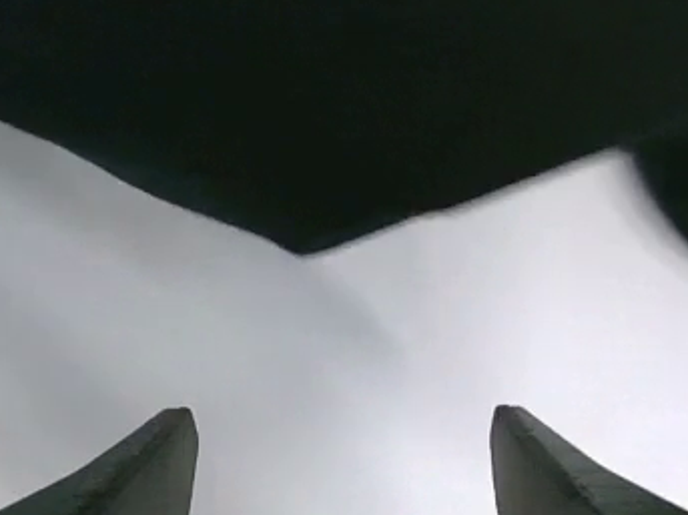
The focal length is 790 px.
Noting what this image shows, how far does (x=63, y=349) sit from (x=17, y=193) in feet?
0.13

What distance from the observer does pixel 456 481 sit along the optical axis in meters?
0.20

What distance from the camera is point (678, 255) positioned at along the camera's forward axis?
0.604ft

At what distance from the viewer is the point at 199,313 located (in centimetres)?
19.4

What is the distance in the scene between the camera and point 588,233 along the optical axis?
183mm

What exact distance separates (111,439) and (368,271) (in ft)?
0.27

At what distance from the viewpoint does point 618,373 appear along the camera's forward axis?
194mm

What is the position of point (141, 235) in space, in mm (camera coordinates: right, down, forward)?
(-48, -5, 188)

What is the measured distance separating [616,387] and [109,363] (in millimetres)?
129

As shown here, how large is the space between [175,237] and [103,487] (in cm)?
9.5

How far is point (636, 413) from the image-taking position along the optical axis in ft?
0.65

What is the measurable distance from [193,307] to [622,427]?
11.3cm

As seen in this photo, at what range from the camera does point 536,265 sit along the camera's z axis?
0.610 feet

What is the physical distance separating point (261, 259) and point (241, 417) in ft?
0.14

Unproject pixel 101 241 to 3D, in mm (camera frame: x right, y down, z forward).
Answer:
(-58, -4, 189)

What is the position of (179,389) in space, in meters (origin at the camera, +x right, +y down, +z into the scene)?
(-0.042, 0.034, 0.201)

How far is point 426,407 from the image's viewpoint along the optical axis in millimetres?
199

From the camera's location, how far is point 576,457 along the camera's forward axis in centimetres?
11.2
